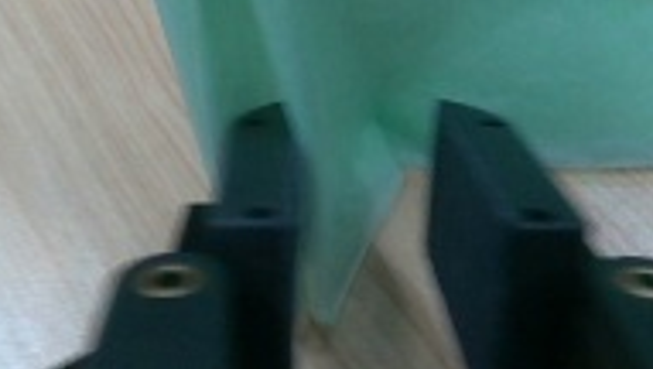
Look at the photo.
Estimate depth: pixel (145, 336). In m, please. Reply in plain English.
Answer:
Looking through the camera, pixel (145, 336) is about 0.063 m away.
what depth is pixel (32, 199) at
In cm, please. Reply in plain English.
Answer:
Measured from the camera, pixel (32, 199) is 13.4 cm away.
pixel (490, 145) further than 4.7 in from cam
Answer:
No.
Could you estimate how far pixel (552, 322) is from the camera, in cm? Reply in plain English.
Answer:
Relative to the camera, pixel (552, 322) sits at a depth of 7.6 cm.
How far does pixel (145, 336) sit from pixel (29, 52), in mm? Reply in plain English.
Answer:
The 3D distance between pixel (29, 52) and pixel (145, 336) comes to 108 mm.
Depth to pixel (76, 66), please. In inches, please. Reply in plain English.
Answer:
Pixel (76, 66) has a depth from the camera of 5.8 in.
